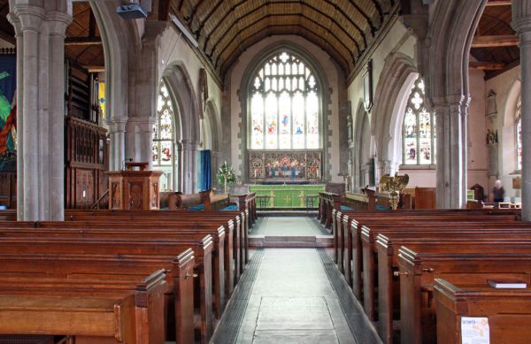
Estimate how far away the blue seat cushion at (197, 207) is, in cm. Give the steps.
Edges: (187, 208), (204, 207)
Real span ≈ 34.8 cm
Apparent span = √((204 - 187)² + (208 - 207)²) = 17 px
Focal length ≈ 470 px
Distance = focal length × real span / apparent span = 470 × 34.8 / 17 = 962.1 cm
